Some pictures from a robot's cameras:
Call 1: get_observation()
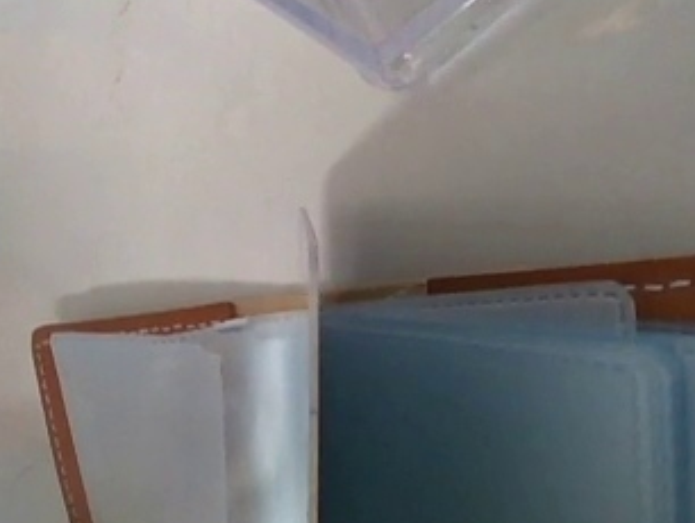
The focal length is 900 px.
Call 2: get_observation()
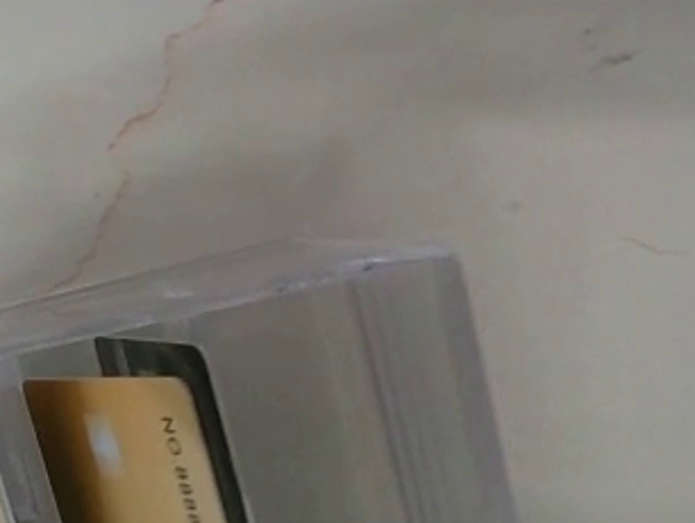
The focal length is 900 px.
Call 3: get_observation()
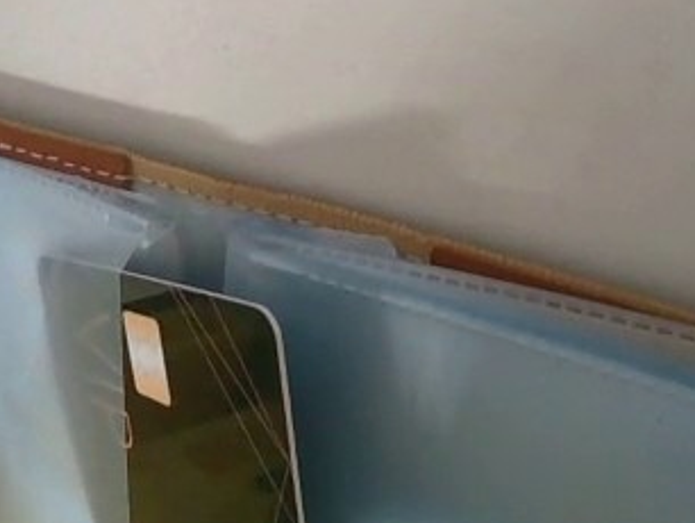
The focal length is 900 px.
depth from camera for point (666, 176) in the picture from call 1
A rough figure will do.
10 cm
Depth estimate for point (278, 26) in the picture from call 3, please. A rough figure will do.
11 cm
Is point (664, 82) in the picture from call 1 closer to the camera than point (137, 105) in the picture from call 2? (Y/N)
Y
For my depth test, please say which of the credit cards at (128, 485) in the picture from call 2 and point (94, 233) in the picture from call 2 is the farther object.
Point (94, 233) in the picture from call 2
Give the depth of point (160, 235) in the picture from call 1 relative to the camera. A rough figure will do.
16 cm
